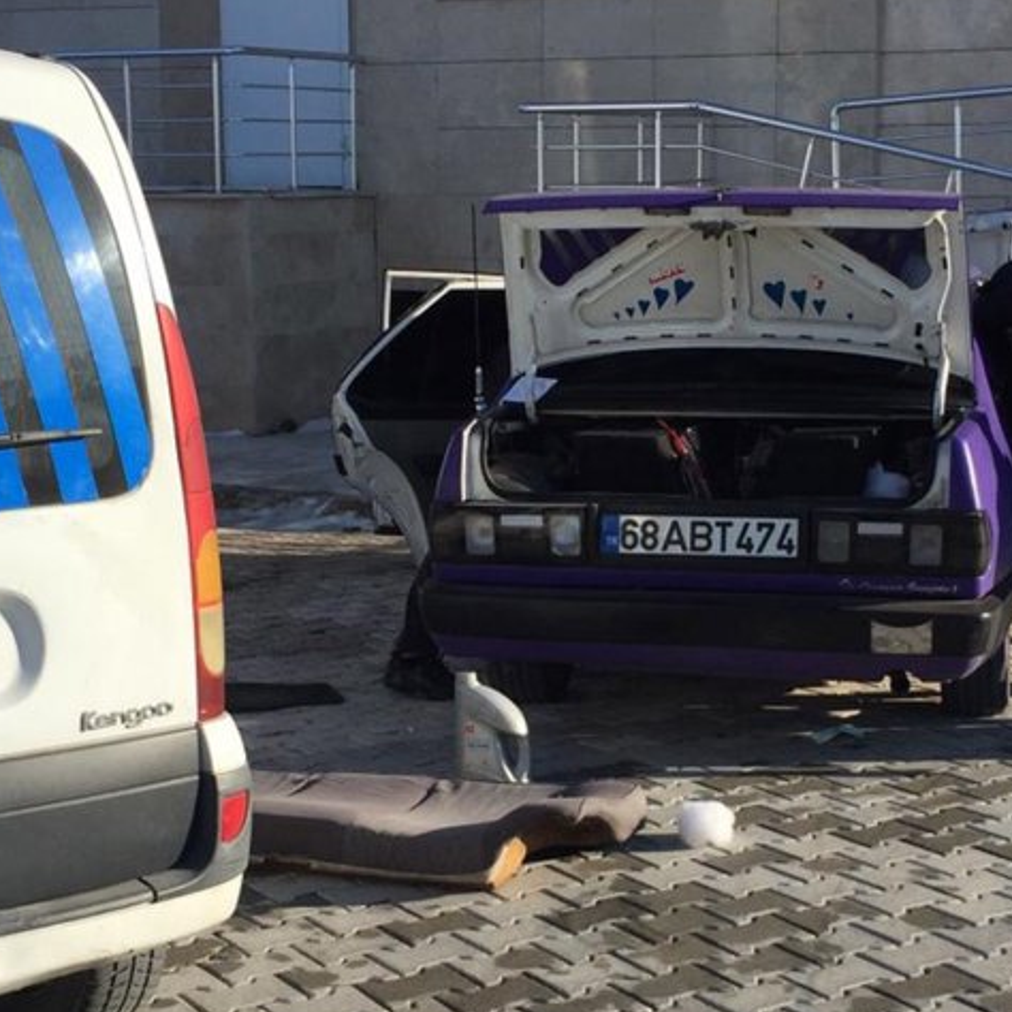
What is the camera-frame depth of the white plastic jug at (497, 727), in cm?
667.2
